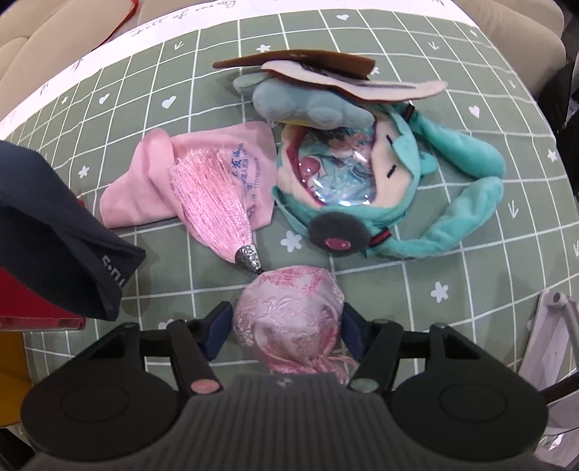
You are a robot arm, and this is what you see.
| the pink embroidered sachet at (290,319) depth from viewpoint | 11.8 cm |
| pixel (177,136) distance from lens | 18.6 cm |
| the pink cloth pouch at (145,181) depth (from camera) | 17.4 cm |
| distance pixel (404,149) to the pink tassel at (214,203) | 12.2 cm |
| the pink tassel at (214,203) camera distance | 16.2 cm |
